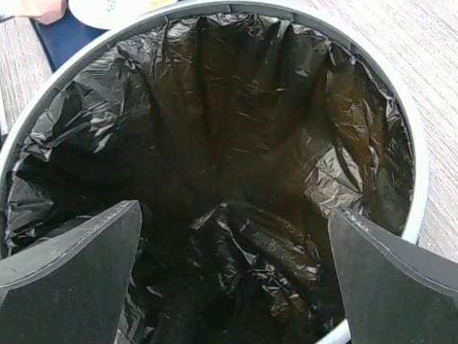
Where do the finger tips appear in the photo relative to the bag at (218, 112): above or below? below
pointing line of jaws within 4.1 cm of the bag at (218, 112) nope
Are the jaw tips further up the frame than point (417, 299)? yep
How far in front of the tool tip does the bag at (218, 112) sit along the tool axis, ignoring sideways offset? 6.8 in
